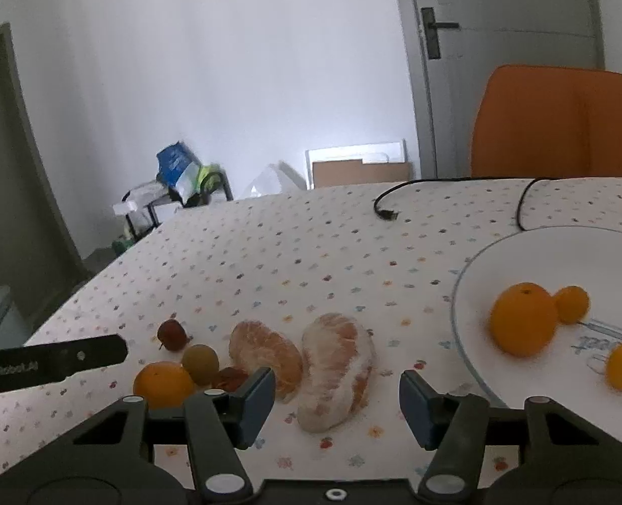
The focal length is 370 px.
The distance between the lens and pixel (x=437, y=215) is 36.9 cm.
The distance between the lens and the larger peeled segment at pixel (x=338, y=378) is 19.1 cm.
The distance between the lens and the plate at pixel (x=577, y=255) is 22.0 cm.
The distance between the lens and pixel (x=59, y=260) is 221.1 cm.
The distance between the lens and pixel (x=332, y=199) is 47.2 cm.
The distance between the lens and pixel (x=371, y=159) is 160.8 cm.
